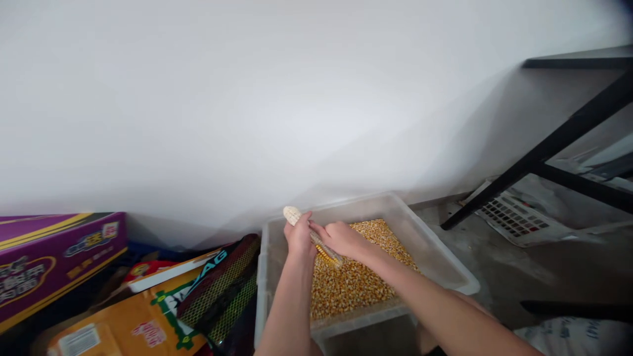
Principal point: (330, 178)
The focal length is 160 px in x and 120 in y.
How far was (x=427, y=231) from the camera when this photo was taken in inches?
18.08

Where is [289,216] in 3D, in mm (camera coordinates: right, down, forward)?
(-91, 114, 351)

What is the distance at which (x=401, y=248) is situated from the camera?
645mm

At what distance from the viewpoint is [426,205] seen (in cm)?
88.0

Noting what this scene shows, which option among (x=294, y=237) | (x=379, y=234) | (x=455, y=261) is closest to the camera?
(x=294, y=237)

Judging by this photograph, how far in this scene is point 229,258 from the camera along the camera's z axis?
0.478 m

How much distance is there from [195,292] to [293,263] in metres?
0.358

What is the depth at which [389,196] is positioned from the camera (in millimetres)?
600

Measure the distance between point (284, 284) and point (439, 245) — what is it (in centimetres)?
41.4

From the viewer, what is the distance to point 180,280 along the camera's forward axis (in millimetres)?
421

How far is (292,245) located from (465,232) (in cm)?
86.1

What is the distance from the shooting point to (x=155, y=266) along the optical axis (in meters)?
0.457

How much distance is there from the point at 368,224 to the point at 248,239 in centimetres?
51.3

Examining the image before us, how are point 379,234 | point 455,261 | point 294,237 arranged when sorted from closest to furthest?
point 294,237, point 455,261, point 379,234

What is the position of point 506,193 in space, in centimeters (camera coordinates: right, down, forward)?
(74.0, 8.7, 65.7)

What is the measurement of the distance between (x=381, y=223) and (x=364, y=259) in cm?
52.0

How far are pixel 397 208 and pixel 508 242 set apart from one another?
0.600 meters

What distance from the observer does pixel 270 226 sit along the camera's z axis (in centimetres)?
52.4

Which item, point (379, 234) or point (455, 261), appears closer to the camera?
point (455, 261)

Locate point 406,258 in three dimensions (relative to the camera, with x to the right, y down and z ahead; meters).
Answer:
(0.299, 0.416, 0.610)

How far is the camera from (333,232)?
0.319 m
